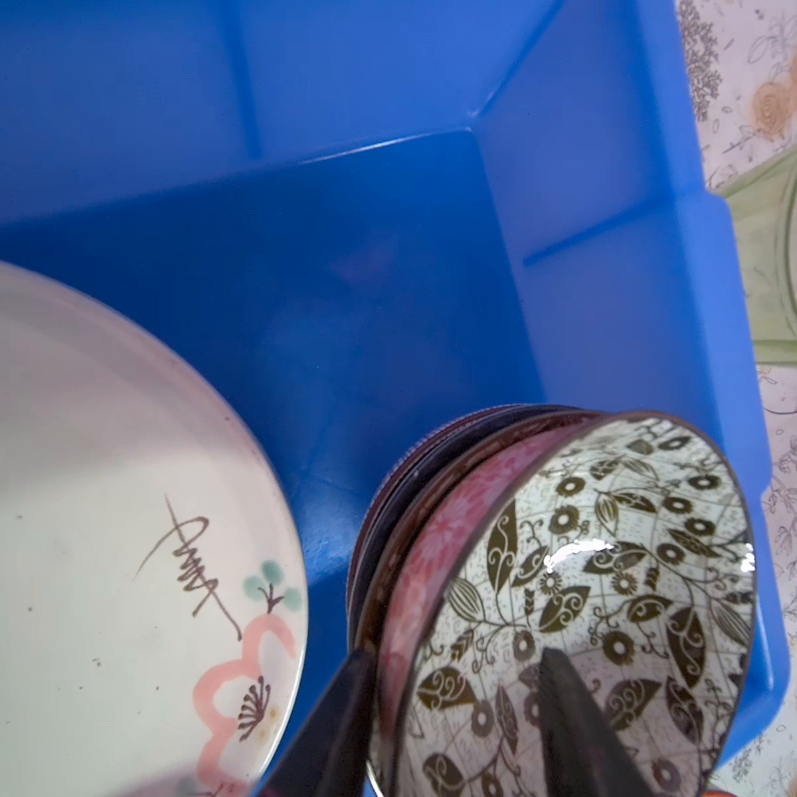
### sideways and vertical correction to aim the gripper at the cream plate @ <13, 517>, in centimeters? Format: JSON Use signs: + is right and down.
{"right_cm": -13.0, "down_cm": -0.5}

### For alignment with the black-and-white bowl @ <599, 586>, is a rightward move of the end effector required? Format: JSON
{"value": true}

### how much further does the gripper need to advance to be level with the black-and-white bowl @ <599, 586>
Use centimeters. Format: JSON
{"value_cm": 5.3}

